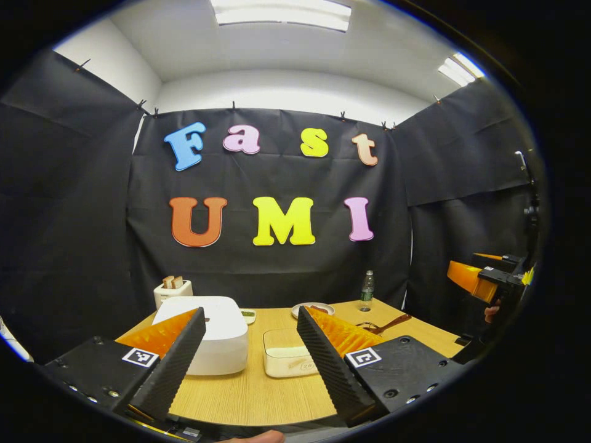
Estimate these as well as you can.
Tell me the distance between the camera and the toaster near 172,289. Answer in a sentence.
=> The distance from the camera to the toaster near 172,289 comes out to 63.3cm.
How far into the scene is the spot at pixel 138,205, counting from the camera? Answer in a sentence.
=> In this image, the depth of the spot at pixel 138,205 is roughly 82.8cm.
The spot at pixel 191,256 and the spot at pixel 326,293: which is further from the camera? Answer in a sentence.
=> Out of the spot at pixel 191,256 and the spot at pixel 326,293, the one further from the camera is the spot at pixel 326,293.
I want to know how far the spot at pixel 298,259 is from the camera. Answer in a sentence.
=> As far as I can tell, the spot at pixel 298,259 is 108.2cm from the camera.
